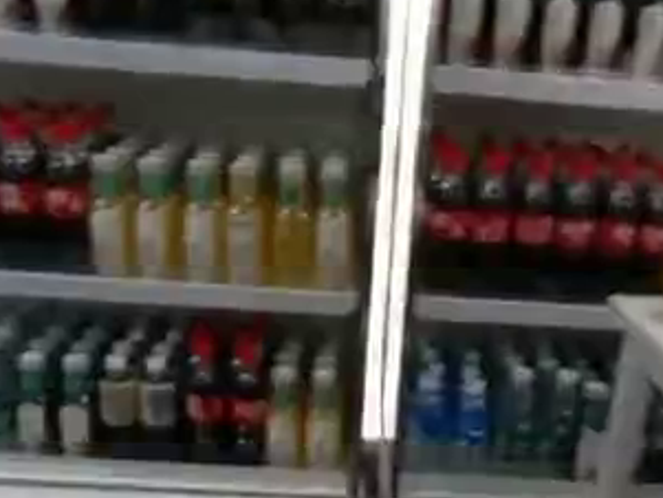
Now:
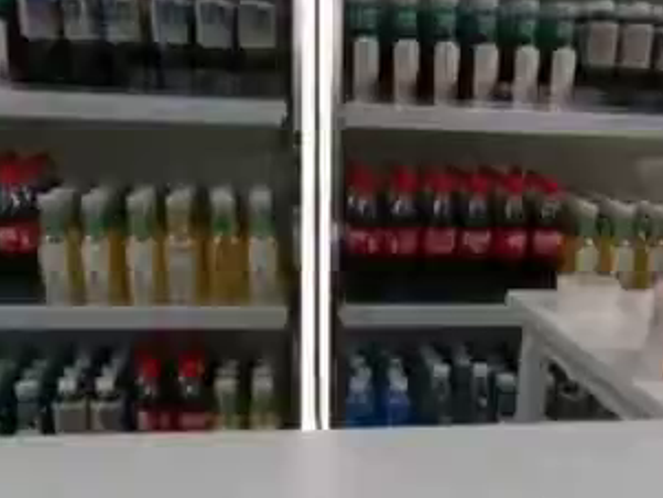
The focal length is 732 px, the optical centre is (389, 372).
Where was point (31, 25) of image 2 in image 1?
out of view
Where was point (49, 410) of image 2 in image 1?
[96, 389]
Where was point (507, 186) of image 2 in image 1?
[615, 168]
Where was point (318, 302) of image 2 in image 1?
[390, 289]
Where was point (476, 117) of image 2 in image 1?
[588, 88]
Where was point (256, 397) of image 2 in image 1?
[316, 389]
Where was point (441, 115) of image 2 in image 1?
[547, 83]
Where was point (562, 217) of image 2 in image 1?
out of view
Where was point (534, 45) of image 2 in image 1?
out of view
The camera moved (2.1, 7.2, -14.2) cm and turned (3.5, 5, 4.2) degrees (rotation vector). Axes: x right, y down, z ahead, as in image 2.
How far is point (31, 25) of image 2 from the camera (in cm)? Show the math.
Match in image 1: out of view, so can't triangulate
Depth by eye ≈ 120.1 cm
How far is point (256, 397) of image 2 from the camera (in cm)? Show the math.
Match in image 1: (316, 389)
Lens distortion: small
Without the rotation = (316, 389) rotated by (-3.5, -5, -4.2) degrees = (254, 442)
Parallax in y = 442 - 397 = 45 px
Pixels from centre = 442 - 372 = 70 px
Depth = (focal length * move down - pixels from centre * move ahead) / parallax = (732 * 7.2 - 70 * (-14.2)) / 45 = (5270.4 - (-994)) / 45 = 6264.4 / 45 = 139.2 cm
